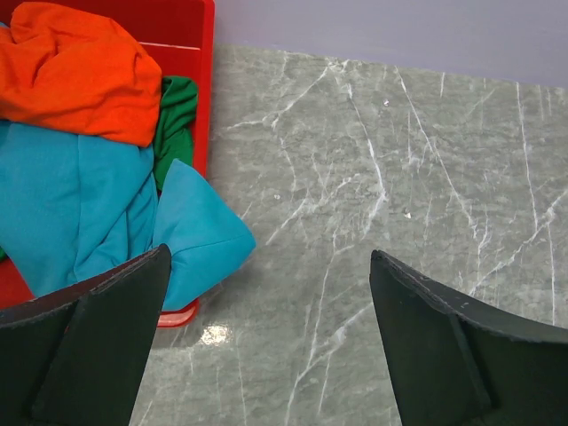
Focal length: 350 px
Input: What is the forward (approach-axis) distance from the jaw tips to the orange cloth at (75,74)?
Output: Roughly 0.270 m.
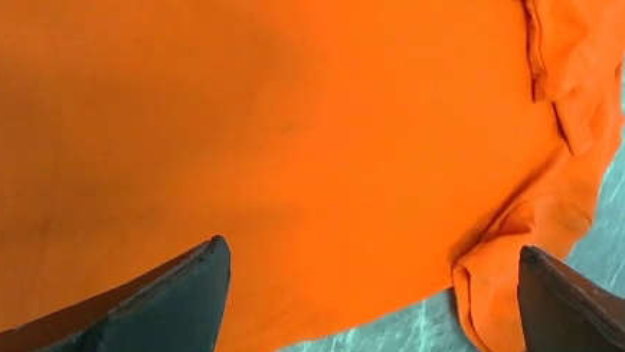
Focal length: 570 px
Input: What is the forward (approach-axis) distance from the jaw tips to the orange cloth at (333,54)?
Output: Roughly 0.140 m.
